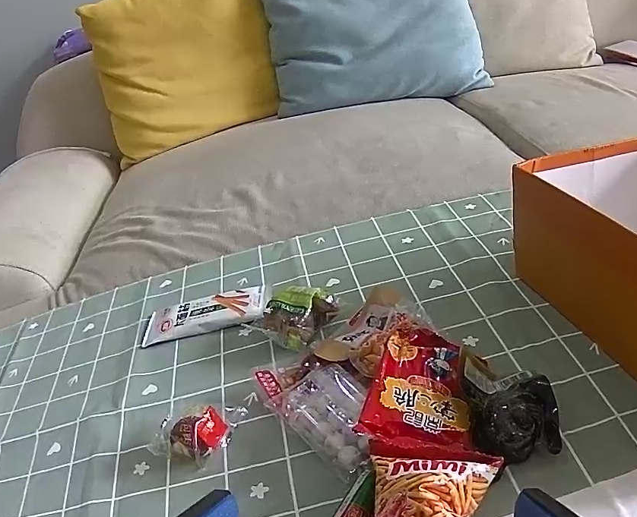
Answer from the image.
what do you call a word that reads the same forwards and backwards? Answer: a palindrome
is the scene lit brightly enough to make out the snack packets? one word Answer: yes
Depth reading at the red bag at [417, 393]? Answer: The depth is 361 millimetres.
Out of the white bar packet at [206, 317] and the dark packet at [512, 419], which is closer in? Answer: Going with the dark packet.
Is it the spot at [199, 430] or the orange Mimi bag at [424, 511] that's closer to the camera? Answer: I'd say the orange Mimi bag.
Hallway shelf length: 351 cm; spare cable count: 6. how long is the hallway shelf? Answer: 351 cm
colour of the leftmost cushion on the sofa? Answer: yellow
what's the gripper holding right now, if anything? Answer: nothing visible between the jaws
